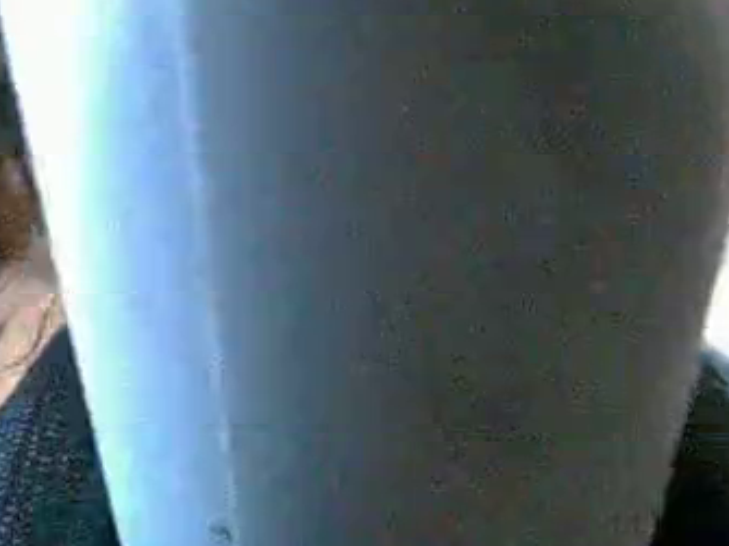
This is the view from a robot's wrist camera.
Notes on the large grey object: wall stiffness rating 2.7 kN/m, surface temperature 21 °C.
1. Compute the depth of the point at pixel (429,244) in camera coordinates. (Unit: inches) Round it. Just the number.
2
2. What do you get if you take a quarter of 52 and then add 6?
A quarter of 52 is 13, and adding 6 gives 19.
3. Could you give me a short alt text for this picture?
A blurry close-up of a smooth, grey, tapering object, brightly lit along its left side.
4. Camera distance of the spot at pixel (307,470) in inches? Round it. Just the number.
2
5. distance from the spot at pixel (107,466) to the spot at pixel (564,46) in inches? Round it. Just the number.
2
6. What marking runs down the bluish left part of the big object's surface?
A thin, pale line
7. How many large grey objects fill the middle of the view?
There is one large grey object.
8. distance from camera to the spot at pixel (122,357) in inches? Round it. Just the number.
2
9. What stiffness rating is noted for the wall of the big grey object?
Its wall stiffness rating is noted as 2.7 kN/m.
